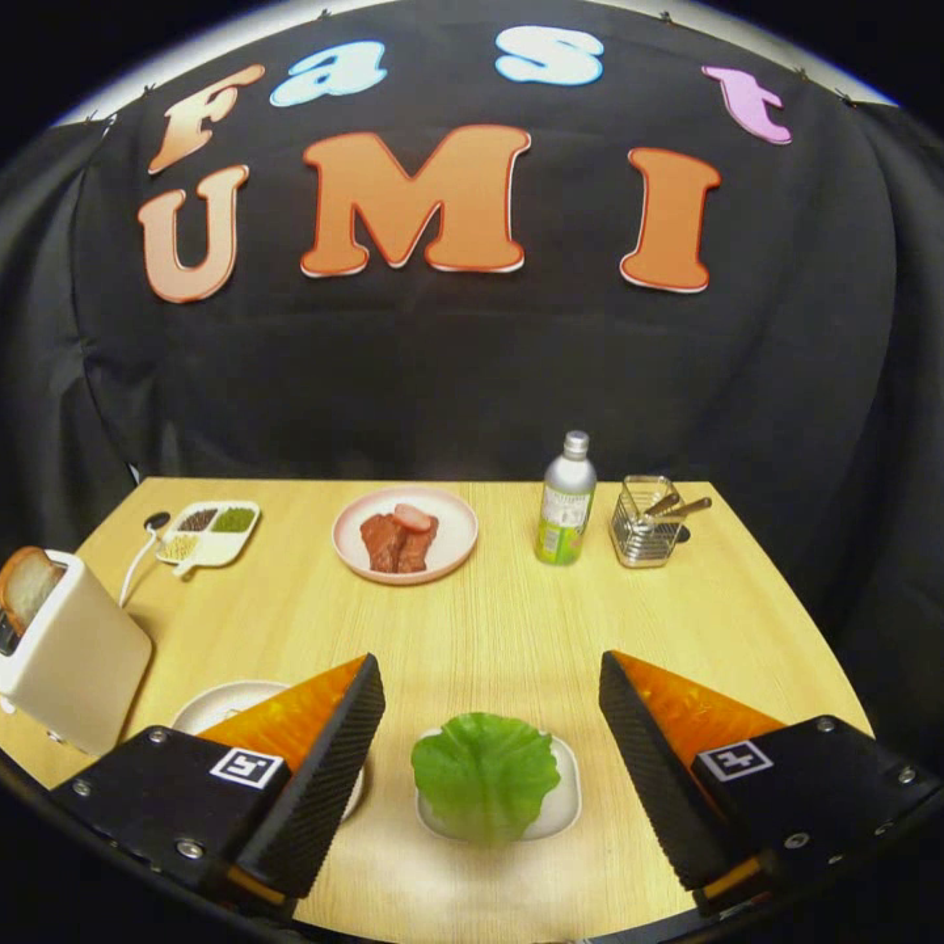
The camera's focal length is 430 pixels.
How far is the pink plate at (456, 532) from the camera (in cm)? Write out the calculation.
Real size ≈ 21.5 cm
Edges: (333, 534), (476, 534)
Size in pixels = 476 − 333 = 143 px
Depth = focal length × real size ÷ size in pixels = 430 × 21.5 ÷ 143 = 64.7 cm
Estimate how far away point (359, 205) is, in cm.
54.4
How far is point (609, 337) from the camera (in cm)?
68.8
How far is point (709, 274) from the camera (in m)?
0.606
